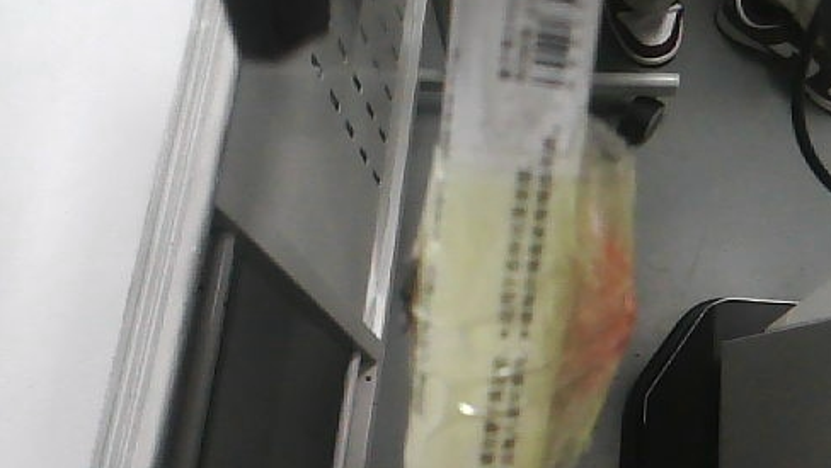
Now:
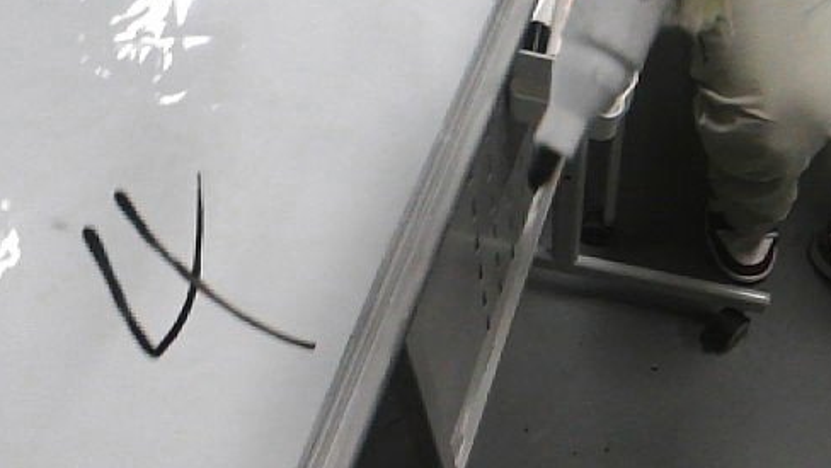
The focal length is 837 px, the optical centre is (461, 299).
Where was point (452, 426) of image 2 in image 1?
[362, 291]
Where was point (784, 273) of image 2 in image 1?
[693, 46]
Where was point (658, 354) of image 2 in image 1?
hidden
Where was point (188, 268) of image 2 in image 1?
out of view
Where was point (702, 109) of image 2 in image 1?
out of view
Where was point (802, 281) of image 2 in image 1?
[713, 52]
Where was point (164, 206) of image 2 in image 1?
out of view
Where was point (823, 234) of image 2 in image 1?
out of view
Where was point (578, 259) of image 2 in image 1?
hidden
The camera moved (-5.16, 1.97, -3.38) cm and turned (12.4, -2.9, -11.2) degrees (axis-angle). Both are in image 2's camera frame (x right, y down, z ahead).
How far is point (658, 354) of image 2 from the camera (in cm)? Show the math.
Match in image 1: hidden, so can't triangulate
Depth ~ 121.2 cm
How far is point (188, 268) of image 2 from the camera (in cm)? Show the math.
Match in image 1: out of view, so can't triangulate
Depth ~ 26.5 cm
